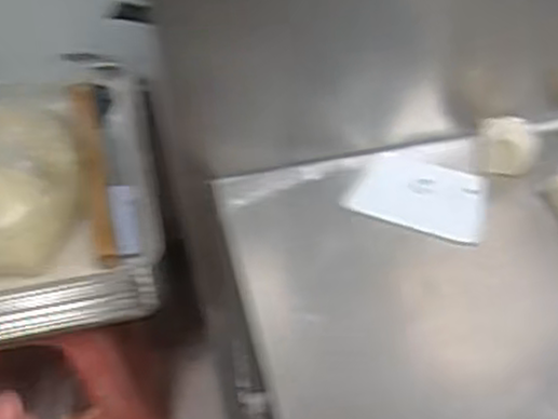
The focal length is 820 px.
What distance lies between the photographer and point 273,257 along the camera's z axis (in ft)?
2.492

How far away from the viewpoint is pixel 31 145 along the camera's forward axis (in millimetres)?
1028

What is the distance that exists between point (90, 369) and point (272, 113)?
0.570m

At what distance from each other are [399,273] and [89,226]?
0.456 meters

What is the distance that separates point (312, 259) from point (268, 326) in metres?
0.081

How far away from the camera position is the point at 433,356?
70.2 cm

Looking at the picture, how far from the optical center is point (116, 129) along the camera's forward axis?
113.5 cm

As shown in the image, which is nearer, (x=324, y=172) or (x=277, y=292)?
(x=277, y=292)

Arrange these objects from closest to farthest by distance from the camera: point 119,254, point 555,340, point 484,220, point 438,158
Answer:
point 555,340 < point 484,220 < point 438,158 < point 119,254

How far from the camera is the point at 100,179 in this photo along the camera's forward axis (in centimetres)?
109.6

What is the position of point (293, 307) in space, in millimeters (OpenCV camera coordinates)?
(13, 88, 734)

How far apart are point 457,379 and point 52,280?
555 millimetres

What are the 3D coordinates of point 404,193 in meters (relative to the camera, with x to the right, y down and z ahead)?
(0.125, -0.015, 0.813)

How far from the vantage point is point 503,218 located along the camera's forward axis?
780 millimetres

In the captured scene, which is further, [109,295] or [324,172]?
[109,295]

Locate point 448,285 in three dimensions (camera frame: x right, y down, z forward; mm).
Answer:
(156, 70, 743)

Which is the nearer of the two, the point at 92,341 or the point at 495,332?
the point at 495,332

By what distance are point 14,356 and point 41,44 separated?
0.596 m

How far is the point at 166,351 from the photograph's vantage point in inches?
56.58

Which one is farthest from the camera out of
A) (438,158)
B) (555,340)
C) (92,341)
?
(92,341)

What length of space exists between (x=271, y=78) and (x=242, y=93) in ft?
0.105

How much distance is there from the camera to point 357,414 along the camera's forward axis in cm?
65.0

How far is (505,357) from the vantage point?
69.2 cm
